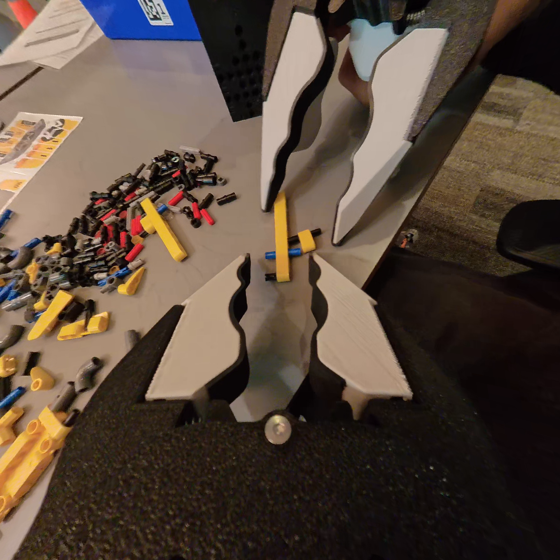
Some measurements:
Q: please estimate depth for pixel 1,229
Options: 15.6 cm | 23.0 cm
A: 23.0 cm
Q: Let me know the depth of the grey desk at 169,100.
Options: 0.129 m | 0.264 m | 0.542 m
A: 0.264 m
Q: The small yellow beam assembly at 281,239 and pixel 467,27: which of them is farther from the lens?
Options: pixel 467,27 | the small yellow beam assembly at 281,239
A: the small yellow beam assembly at 281,239
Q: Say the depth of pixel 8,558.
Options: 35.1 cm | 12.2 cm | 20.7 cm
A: 12.2 cm
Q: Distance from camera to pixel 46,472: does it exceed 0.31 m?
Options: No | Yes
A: No
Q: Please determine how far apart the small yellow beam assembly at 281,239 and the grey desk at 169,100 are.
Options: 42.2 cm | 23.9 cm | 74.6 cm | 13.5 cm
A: 23.9 cm
